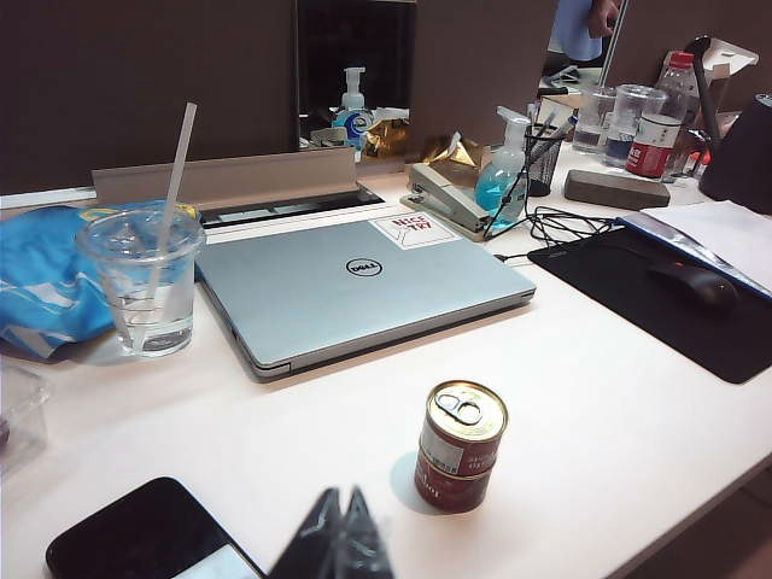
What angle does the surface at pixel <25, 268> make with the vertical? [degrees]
67 deg.
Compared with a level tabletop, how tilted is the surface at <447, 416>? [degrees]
4 deg.
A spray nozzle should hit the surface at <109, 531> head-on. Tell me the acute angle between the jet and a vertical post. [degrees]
1 deg.
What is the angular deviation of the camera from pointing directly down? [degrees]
56 deg.
